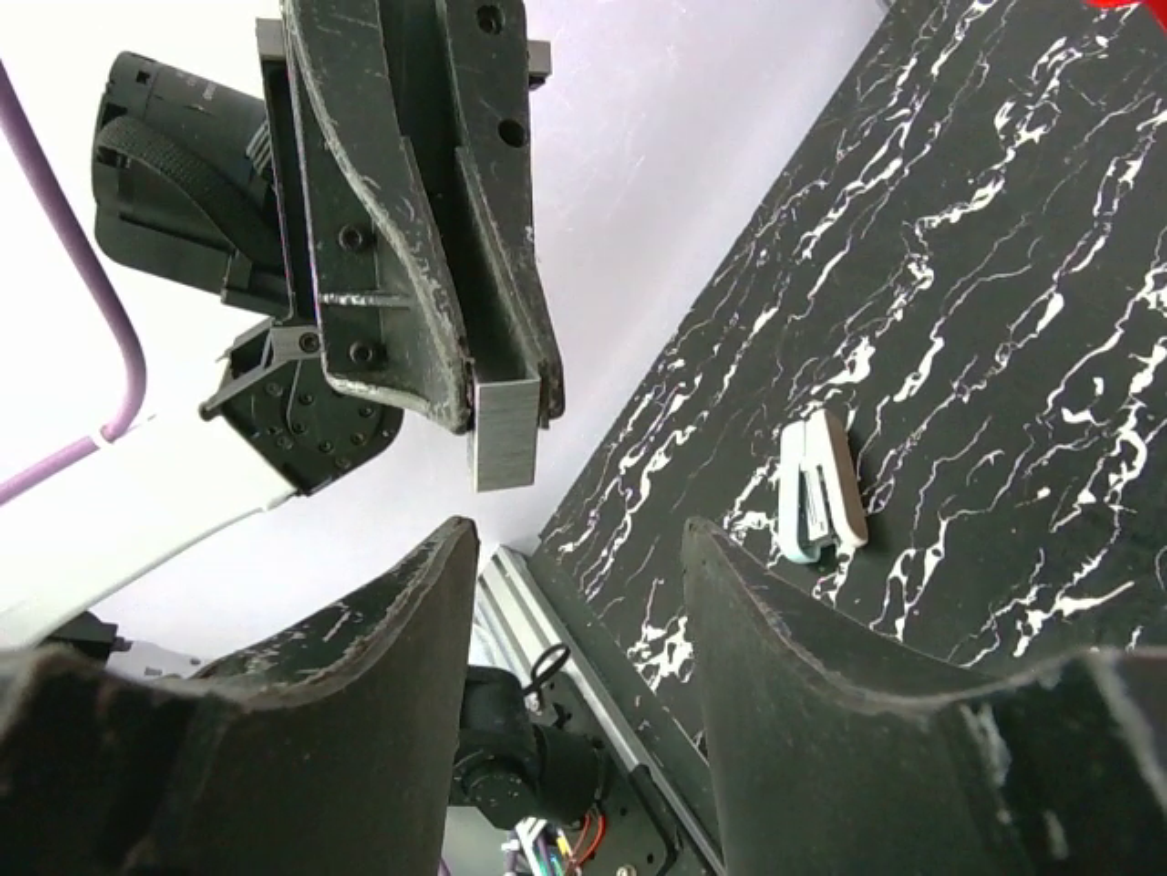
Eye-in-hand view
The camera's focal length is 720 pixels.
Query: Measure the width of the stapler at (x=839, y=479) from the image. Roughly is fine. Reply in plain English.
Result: Close to 5 cm.
